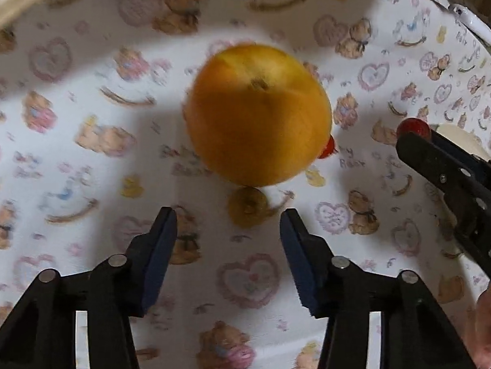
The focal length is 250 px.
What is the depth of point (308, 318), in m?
0.11
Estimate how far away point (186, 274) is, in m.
0.13
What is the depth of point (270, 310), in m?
0.12
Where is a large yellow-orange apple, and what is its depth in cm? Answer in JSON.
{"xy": [257, 115], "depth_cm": 11.0}
